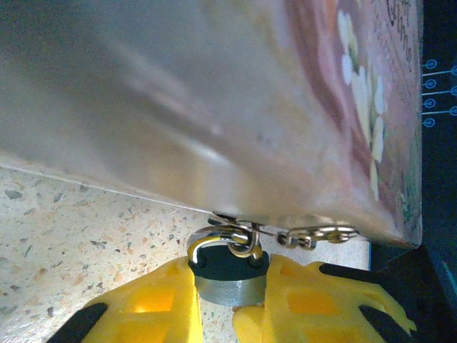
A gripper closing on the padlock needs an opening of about 2.4cm.
